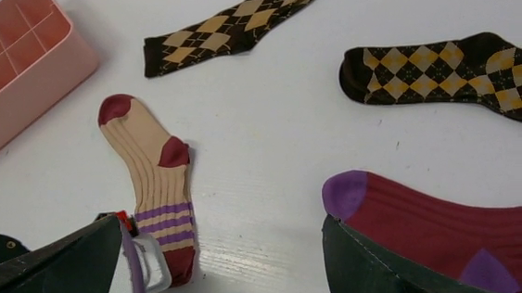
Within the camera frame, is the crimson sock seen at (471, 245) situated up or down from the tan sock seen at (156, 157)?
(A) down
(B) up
A
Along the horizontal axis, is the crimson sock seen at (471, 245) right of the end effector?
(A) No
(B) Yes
B
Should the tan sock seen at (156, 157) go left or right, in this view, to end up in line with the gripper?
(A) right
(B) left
A
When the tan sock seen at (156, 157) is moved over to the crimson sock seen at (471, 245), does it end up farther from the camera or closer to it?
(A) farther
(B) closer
B
